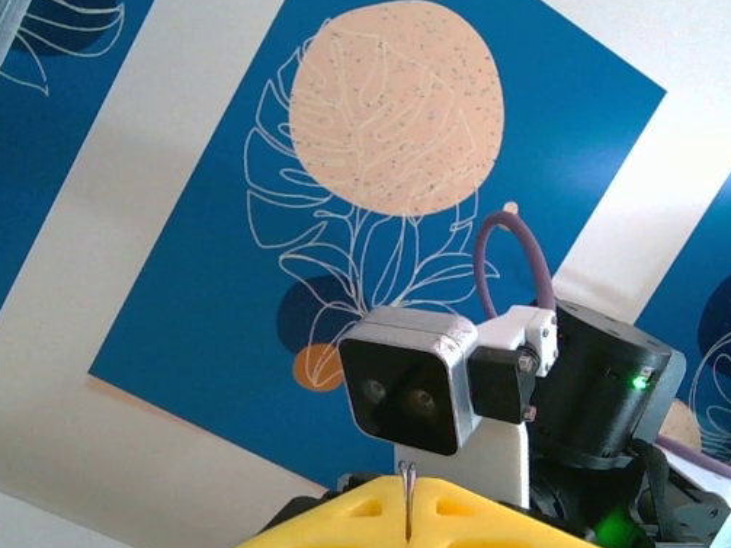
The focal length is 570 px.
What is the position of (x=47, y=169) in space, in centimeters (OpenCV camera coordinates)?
(-33.6, -11.0, 62.7)

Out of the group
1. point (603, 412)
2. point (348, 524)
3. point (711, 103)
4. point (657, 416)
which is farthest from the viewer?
point (711, 103)

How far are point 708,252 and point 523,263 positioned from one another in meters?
0.235

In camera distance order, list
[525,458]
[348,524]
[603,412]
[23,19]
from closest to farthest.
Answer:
1. [348,524]
2. [525,458]
3. [603,412]
4. [23,19]

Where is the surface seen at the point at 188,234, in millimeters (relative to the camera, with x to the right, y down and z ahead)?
(-194, -43, 645)

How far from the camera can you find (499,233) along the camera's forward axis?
66.1 cm

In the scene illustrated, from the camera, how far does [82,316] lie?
65.5 cm

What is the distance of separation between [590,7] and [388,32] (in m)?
0.227

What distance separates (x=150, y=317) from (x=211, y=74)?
27.4cm

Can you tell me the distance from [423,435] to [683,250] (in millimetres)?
621

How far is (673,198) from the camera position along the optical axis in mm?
663

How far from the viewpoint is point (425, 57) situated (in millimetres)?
626

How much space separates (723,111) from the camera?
0.649 m

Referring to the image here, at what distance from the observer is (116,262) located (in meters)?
0.647

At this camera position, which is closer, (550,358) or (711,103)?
(550,358)

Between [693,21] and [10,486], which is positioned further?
[10,486]

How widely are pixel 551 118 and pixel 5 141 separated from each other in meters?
0.588

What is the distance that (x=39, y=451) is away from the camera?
26.66 inches

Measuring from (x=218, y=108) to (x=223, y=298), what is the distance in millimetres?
207

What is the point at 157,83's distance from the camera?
618 mm

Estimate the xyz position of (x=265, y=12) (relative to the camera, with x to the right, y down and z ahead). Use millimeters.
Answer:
(-103, -272, 611)

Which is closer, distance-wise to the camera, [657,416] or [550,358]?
[550,358]

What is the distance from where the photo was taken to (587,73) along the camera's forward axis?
0.636 m
